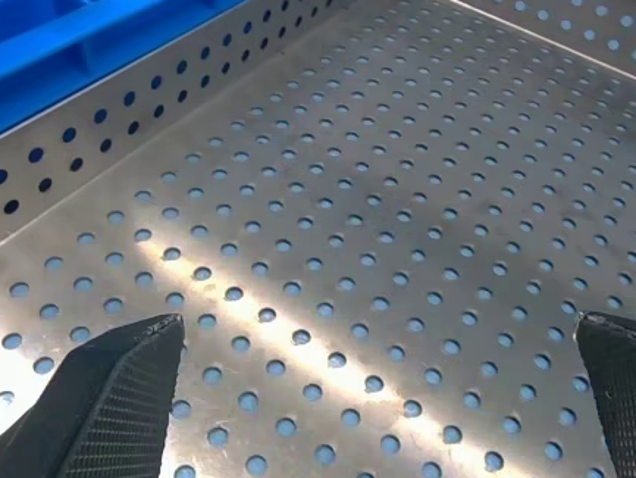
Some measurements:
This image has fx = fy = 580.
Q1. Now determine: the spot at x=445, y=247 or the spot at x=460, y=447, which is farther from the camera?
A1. The spot at x=445, y=247 is deeper.

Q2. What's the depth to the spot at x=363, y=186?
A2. The camera is 11.3 inches from the spot at x=363, y=186.

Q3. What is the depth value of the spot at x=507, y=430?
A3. 8.3 inches, roughly.

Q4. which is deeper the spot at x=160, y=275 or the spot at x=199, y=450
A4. The spot at x=160, y=275, it's more distant.

